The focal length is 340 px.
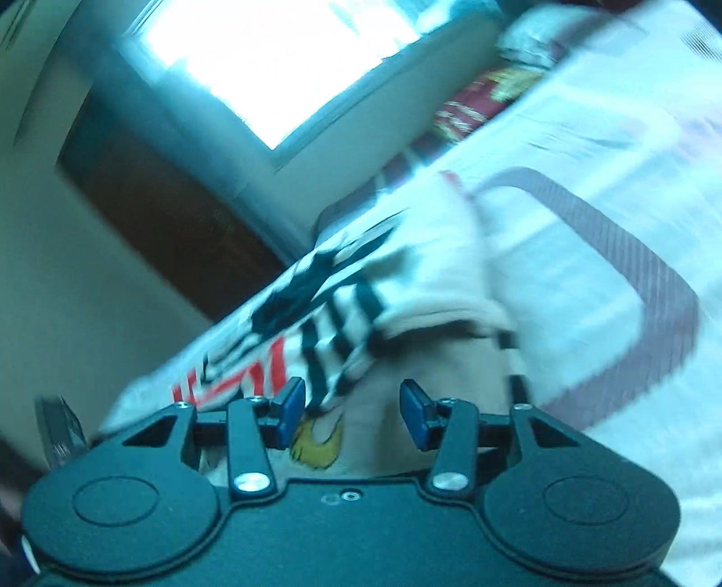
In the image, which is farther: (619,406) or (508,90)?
(508,90)

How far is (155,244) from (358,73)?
1.81 meters

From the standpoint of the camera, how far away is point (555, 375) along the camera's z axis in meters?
0.15

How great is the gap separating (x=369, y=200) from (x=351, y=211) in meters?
0.10

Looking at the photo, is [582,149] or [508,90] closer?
[582,149]

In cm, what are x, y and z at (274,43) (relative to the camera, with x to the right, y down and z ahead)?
(-47.1, -155.4, 147.4)

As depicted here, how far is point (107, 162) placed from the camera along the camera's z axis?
172.9 centimetres

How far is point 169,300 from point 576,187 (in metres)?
2.62

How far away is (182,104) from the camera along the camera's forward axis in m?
1.50

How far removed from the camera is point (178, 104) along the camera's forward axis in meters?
1.48

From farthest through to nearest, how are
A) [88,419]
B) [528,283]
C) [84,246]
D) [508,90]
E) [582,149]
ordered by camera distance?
1. [84,246]
2. [88,419]
3. [508,90]
4. [582,149]
5. [528,283]

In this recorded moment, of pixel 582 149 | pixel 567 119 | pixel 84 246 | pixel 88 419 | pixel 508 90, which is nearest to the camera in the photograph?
pixel 582 149

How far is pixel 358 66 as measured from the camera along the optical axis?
1568mm

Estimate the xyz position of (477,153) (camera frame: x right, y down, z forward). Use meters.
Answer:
(0.155, -0.195, 0.371)

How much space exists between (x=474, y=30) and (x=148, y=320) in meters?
2.81

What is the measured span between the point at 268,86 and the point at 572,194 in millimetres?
2023

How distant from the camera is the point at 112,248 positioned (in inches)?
79.72

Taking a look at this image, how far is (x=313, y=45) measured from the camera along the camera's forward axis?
1492 millimetres

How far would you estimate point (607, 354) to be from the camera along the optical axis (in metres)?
0.13

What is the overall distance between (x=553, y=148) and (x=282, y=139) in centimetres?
190.7

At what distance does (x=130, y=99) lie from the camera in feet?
4.59

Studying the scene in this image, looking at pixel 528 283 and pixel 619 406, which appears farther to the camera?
pixel 528 283

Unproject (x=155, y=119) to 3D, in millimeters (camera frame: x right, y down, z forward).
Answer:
(-1177, -1116, 1491)
